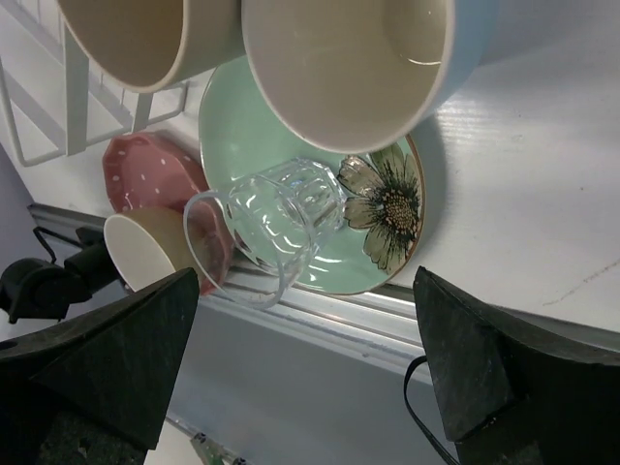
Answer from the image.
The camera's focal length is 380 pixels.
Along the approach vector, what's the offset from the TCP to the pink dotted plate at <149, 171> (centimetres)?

22.8

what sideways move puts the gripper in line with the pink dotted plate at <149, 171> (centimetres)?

left by 17.8

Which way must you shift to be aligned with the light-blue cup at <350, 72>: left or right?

right

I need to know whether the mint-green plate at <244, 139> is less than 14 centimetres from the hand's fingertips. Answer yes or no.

No

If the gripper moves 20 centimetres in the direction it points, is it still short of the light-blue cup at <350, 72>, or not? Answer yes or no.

No

